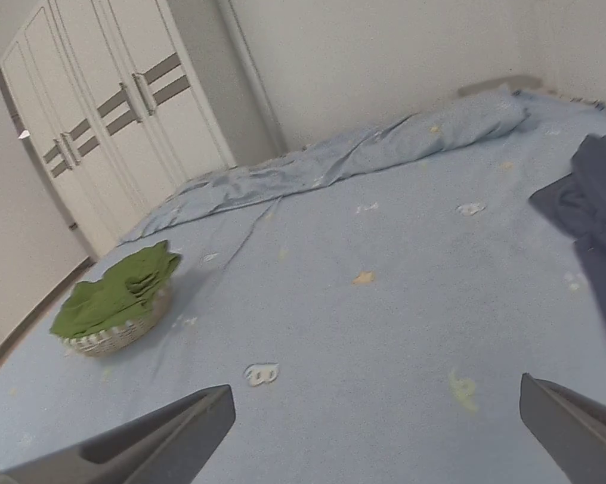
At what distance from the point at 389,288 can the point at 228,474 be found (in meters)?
0.302

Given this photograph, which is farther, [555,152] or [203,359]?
[555,152]

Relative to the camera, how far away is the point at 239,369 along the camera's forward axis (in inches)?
15.98

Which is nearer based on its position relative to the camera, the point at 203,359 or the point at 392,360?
the point at 392,360

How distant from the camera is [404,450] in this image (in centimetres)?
22.9

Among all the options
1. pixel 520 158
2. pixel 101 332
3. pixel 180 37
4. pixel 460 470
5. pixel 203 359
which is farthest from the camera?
pixel 180 37

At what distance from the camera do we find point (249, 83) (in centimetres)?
183.0

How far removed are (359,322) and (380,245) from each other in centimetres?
17.4

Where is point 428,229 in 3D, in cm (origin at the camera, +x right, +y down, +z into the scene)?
(21.3, -2.1, 49.8)

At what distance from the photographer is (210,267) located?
719 millimetres

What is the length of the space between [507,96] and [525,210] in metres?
0.595

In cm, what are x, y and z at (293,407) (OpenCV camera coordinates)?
(-1.5, 18.0, 32.0)

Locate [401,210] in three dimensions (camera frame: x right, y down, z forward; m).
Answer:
(0.194, -0.063, 0.595)

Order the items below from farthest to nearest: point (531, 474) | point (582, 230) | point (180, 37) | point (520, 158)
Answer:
point (180, 37) → point (520, 158) → point (582, 230) → point (531, 474)

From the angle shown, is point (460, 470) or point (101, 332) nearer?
point (460, 470)

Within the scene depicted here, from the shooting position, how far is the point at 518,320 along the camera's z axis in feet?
0.912

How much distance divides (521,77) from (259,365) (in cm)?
186.2

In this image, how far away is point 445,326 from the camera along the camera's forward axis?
32.1cm

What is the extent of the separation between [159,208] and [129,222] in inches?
34.55

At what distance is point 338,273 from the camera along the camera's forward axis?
1.639 feet

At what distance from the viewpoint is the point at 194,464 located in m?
0.073

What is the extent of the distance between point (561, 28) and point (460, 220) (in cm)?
96.0

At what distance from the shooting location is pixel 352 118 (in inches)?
70.29
